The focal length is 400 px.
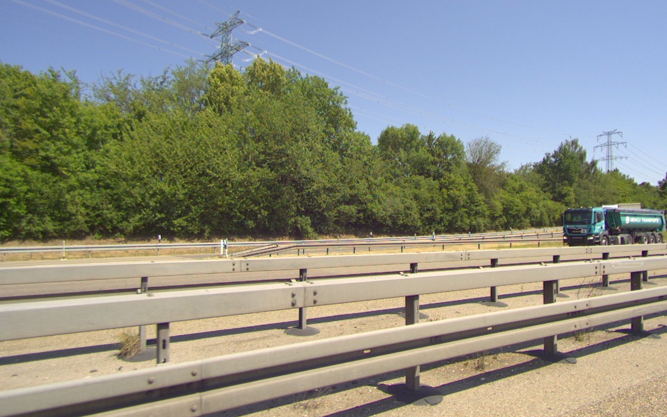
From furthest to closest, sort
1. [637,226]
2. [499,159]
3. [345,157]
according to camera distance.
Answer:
1. [499,159]
2. [345,157]
3. [637,226]

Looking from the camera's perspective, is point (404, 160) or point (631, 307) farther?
point (404, 160)

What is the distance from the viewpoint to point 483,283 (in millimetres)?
3780

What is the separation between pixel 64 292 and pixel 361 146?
131 ft

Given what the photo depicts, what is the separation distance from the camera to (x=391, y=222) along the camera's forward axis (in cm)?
4699

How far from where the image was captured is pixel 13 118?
28822 mm

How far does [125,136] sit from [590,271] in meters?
31.0

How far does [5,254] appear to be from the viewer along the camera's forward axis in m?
24.0

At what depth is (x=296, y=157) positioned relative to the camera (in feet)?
115

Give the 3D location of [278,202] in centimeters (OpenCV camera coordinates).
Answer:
(-507, -50, 3650)

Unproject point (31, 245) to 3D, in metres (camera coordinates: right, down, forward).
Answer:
(-17.26, 2.06, 22.68)

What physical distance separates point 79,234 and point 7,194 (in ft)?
15.3

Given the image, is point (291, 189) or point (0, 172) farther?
point (291, 189)

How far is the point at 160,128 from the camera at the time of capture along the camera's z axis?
30520mm

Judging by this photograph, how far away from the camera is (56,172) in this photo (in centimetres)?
2801

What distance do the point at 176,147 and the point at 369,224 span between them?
2276cm

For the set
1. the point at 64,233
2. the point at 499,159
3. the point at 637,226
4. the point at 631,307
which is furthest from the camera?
the point at 499,159

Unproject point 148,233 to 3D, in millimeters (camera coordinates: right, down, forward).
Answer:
(-14472, 1878, 31050)

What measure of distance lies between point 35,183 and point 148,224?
7.86 meters

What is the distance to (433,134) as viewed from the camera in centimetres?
5715

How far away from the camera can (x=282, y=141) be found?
126 ft

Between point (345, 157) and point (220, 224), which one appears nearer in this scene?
point (220, 224)

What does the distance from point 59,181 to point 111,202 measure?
3497 mm
